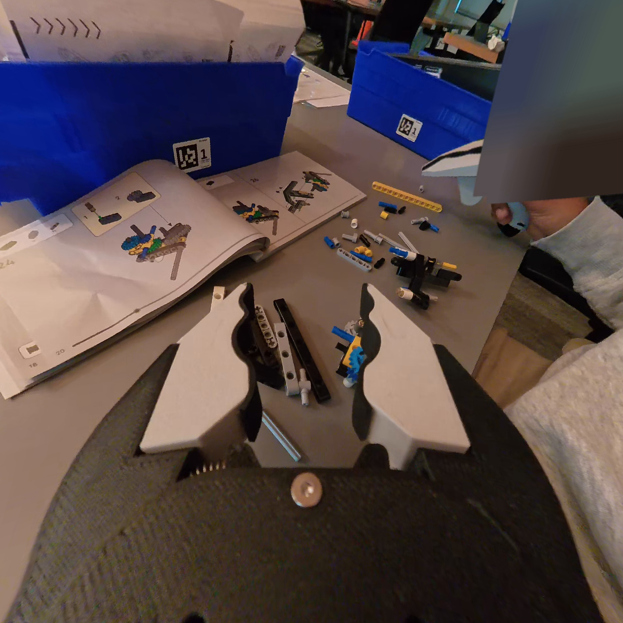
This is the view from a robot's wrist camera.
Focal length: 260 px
- 3D distance between pixel x=251, y=185 and pixel x=447, y=430: 309 mm
- pixel x=447, y=430 compared to pixel x=236, y=226, nearer: pixel x=447, y=430
- camera proximity pixel x=566, y=249 vs pixel x=185, y=54: pixel x=185, y=54
- closer: pixel x=547, y=389 or pixel x=251, y=185: pixel x=547, y=389
- pixel x=221, y=37 z distance from camera: 205 mm
- true distance pixel x=221, y=37 to pixel x=547, y=389: 362 mm
